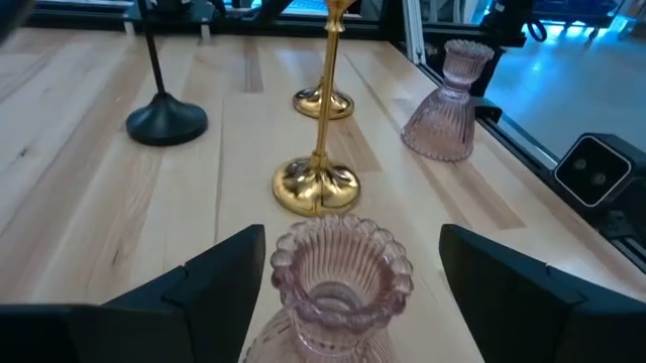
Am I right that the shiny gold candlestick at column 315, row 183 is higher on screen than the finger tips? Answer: yes
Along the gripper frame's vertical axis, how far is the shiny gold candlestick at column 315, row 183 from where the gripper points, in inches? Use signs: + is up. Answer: -1.0
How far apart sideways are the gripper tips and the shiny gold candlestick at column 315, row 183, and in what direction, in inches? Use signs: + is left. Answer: +0.7
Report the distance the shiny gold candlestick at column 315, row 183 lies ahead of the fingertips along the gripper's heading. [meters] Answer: 0.130
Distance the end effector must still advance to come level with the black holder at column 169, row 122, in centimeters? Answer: 19.0
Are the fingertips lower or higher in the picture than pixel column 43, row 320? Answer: higher
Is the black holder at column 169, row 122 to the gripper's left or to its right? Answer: left
